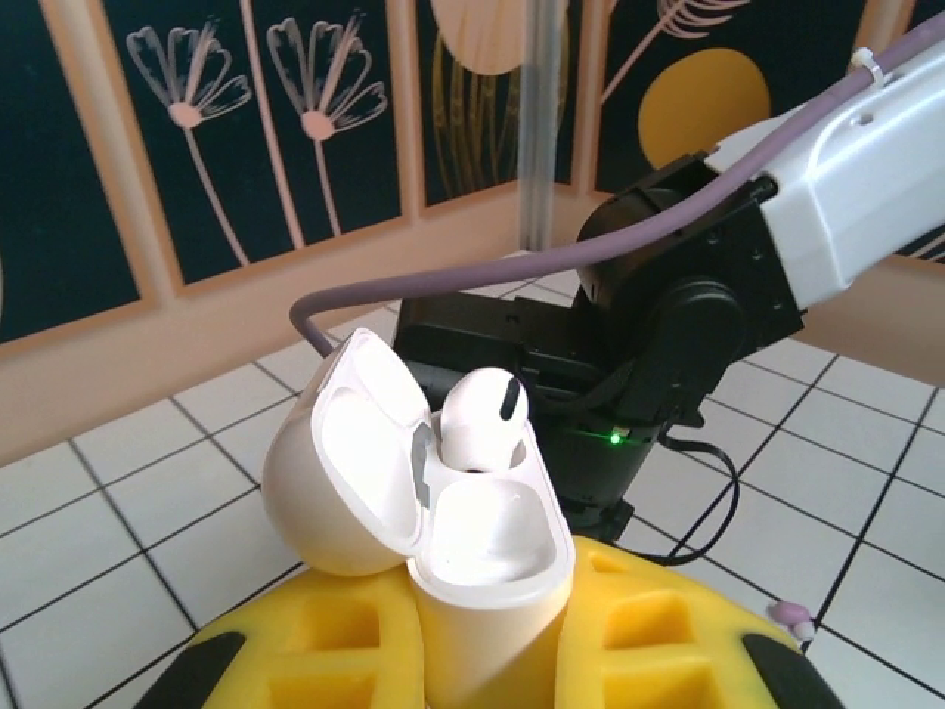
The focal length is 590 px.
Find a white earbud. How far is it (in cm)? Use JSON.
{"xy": [483, 414], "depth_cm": 9.6}
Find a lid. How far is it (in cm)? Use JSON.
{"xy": [372, 432], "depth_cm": 8.1}
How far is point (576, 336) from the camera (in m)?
0.246
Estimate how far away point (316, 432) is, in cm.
6.6
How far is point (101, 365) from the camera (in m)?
0.581
